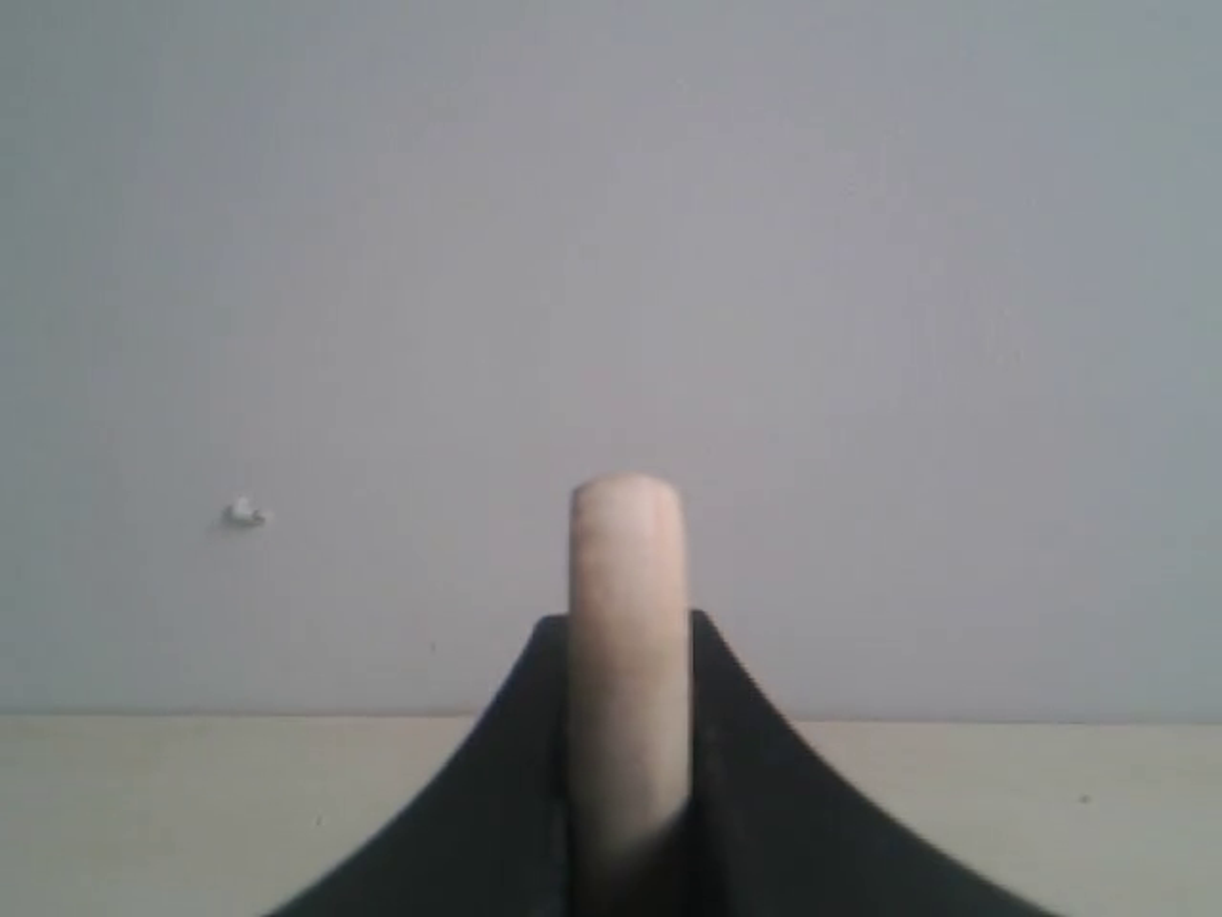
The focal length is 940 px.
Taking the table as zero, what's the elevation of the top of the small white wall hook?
approx. 132 mm

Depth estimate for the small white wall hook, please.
approx. 487 mm

